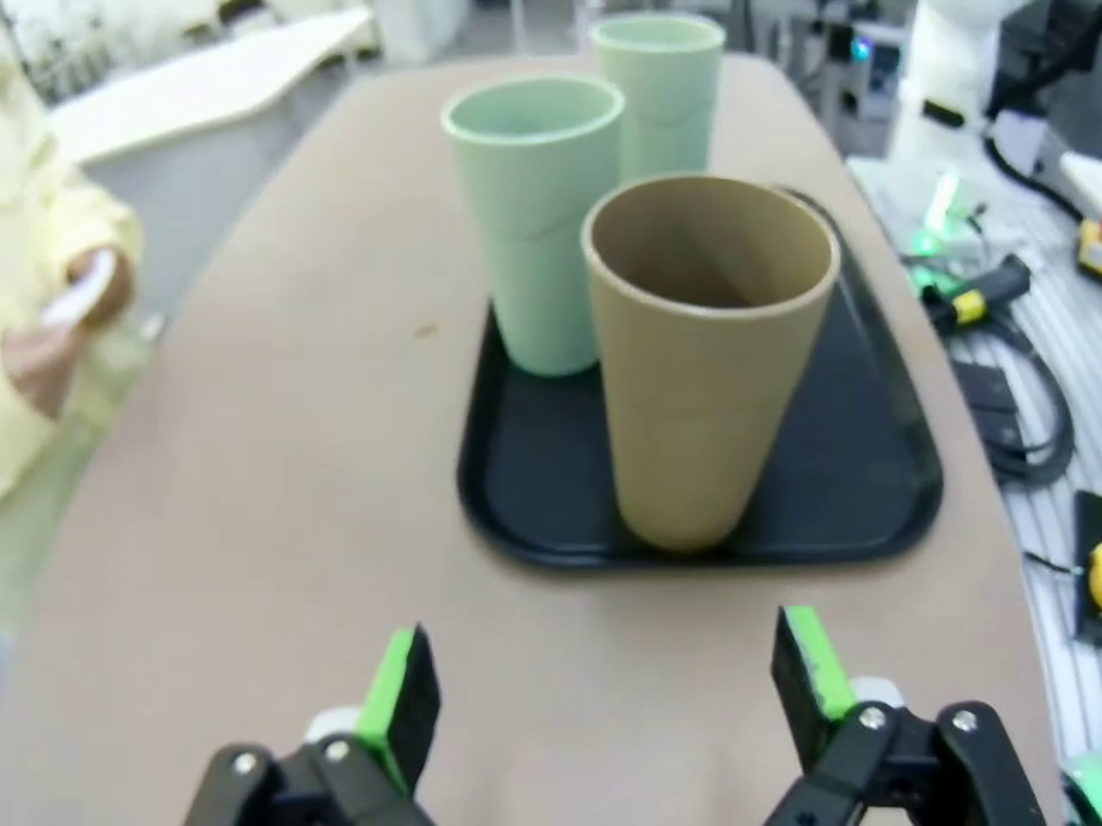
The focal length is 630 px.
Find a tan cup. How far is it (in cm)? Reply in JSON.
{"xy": [713, 271], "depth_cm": 24.6}
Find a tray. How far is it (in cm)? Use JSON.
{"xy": [851, 480], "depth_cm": 31.4}
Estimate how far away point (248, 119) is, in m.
0.890
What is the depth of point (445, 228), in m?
0.502
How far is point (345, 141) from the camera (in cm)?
65.3
